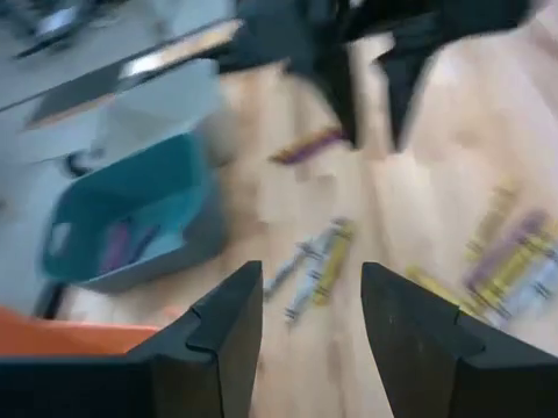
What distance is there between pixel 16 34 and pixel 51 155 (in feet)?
9.362

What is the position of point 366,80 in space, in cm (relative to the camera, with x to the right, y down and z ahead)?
(11.4, -16.7, 49.0)

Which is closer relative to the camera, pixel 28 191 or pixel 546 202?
pixel 546 202

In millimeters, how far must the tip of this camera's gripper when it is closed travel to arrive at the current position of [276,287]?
265

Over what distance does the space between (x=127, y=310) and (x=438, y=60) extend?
18.70 inches

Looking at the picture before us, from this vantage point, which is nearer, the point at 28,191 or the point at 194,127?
the point at 194,127

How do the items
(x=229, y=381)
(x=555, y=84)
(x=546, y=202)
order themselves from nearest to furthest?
(x=229, y=381) < (x=546, y=202) < (x=555, y=84)

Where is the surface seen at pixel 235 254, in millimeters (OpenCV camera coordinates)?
(-47, 50, 410)

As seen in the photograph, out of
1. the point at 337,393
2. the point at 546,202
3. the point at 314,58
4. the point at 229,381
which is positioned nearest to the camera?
the point at 229,381

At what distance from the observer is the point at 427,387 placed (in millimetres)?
68

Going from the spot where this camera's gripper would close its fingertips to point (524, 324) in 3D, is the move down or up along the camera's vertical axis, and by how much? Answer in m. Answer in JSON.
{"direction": "down", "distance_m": 0.065}

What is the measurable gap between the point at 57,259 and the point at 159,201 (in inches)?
5.45

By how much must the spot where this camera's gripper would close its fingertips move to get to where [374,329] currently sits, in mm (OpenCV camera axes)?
(14, 10, -17)

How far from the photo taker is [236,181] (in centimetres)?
47.6

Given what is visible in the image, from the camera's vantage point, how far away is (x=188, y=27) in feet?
9.599

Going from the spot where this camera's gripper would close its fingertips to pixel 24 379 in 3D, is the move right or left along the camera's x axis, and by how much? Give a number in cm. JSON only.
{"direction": "left", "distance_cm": 3.4}

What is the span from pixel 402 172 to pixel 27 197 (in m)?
2.628

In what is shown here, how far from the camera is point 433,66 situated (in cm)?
46.0

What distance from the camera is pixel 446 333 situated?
0.065 meters

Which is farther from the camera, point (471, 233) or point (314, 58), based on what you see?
point (471, 233)

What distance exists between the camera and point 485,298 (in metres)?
0.289

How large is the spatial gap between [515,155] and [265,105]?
32.5 centimetres

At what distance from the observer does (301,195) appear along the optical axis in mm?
423

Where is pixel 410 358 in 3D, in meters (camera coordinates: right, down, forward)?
(0.026, 0.030, 0.074)

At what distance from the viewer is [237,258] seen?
40.6cm

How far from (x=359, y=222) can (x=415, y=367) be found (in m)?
0.307

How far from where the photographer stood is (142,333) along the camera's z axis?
0.310 meters
